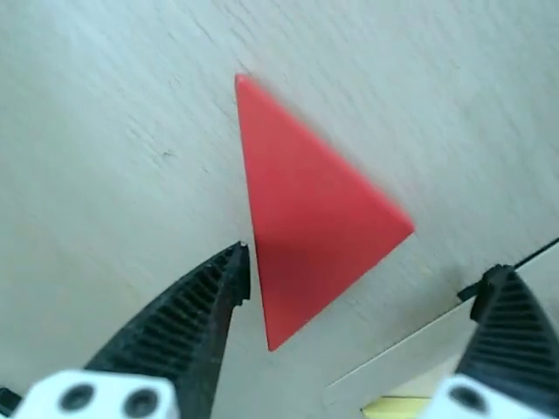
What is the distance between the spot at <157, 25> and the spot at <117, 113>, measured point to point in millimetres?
28 millimetres.
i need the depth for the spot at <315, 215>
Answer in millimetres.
123 millimetres.
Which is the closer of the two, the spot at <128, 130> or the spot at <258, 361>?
The spot at <128, 130>.
